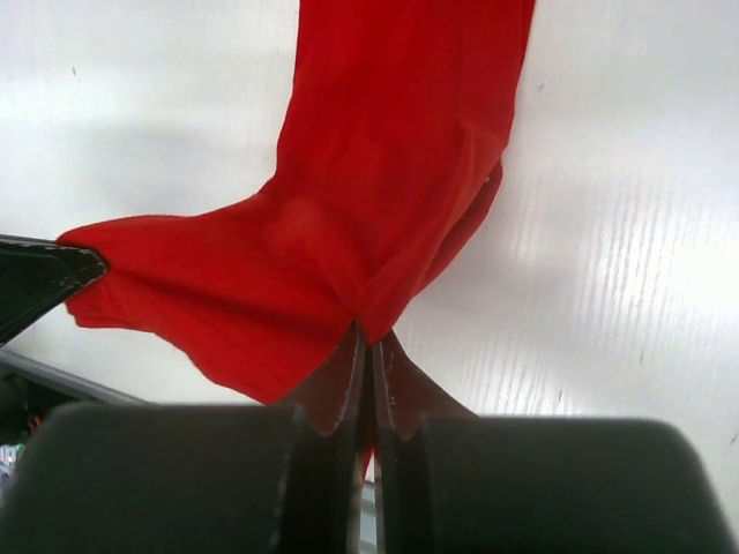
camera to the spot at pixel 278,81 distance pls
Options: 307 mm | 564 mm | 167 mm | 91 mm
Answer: 307 mm
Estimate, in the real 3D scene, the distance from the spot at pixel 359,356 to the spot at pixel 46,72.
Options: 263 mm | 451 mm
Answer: 451 mm
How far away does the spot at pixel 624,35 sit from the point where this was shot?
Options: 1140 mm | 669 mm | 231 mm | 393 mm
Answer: 231 mm
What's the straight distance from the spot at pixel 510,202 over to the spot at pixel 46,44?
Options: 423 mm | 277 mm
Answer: 423 mm
